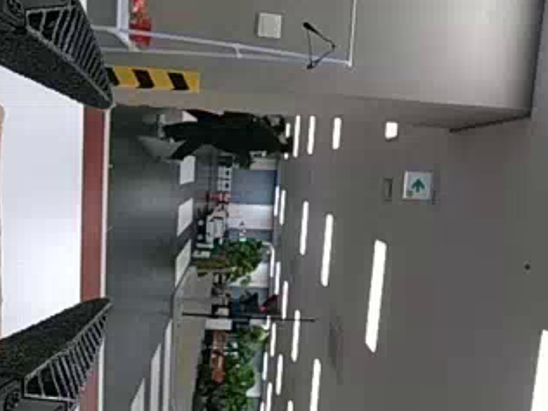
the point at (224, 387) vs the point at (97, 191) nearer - the point at (97, 191)
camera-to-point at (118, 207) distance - 11 ft
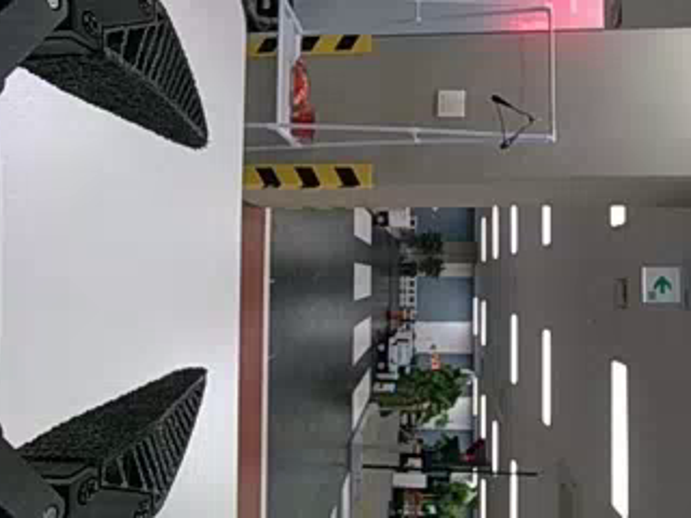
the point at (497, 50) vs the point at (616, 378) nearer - the point at (497, 50)
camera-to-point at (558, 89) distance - 7 ft
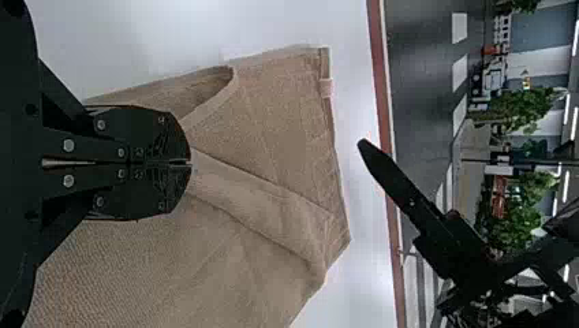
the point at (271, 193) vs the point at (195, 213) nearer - the point at (195, 213)
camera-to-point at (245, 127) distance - 1 ft
